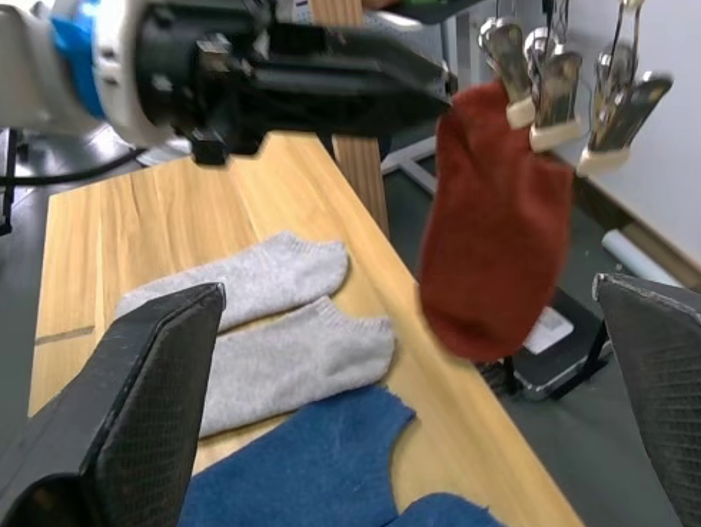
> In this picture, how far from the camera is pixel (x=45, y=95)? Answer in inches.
Roughly 8.6 inches from the viewpoint.
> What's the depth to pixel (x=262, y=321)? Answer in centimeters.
The depth is 43.4 centimeters.
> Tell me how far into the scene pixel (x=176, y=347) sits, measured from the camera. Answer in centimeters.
It's about 8.2 centimeters away.
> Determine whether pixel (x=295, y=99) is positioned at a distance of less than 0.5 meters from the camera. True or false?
True.
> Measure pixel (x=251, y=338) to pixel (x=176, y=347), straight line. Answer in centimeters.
About 33.4 centimeters.
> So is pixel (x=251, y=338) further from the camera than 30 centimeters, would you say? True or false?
True.
